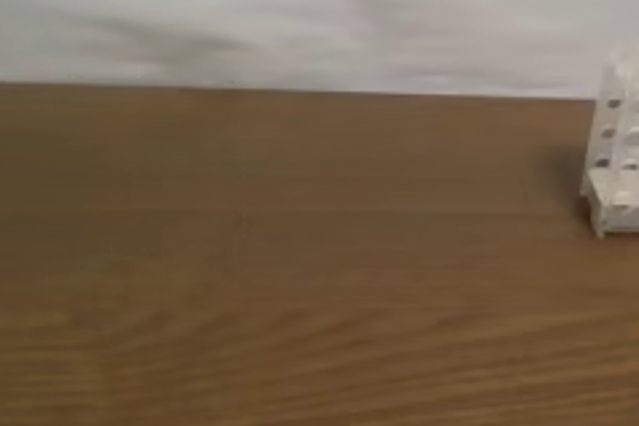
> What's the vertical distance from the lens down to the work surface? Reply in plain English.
The camera is at 0.253 metres.
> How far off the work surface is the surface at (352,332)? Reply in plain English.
Its height is 0.000 metres.
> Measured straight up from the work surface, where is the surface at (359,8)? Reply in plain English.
Its height is 0.061 metres.
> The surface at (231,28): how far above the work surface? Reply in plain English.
Its height is 0.043 metres.
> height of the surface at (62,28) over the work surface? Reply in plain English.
Its height is 0.038 metres.
